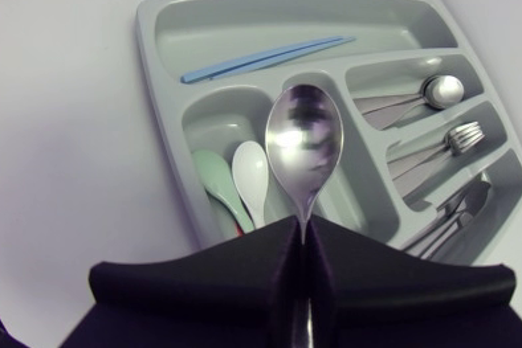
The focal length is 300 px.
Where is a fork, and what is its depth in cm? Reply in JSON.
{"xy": [463, 135], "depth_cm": 32.3}
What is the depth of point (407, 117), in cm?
30.4
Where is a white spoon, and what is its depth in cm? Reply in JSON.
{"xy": [249, 171], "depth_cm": 18.9}
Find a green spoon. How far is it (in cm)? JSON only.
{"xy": [213, 177], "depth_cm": 17.8}
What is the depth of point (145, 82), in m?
0.186
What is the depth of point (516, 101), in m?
0.486
